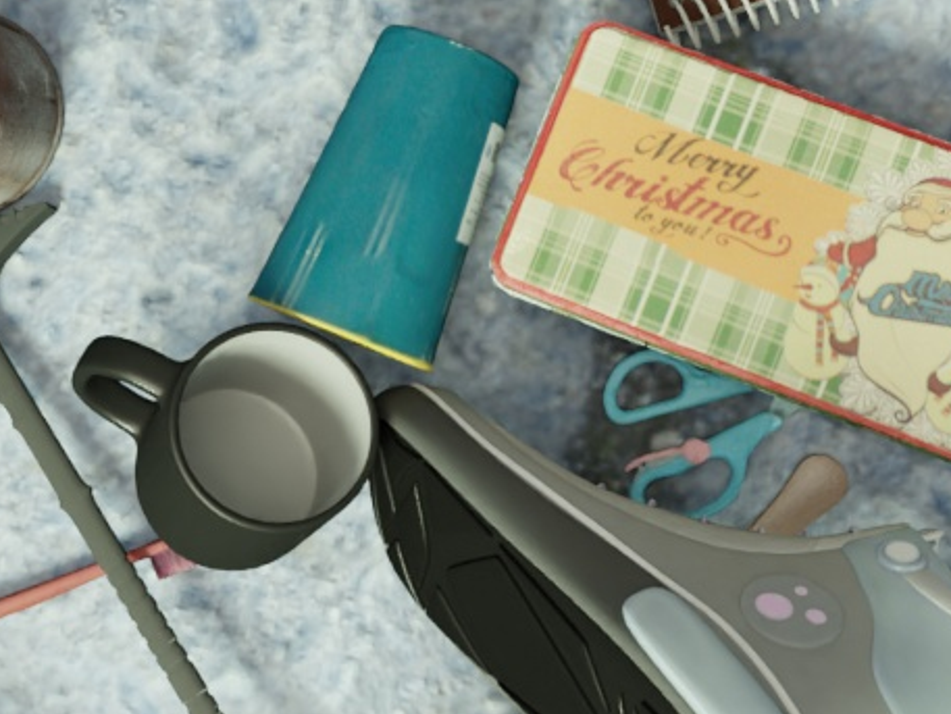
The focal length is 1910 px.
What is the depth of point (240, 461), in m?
0.689
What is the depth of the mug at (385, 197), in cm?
74.9
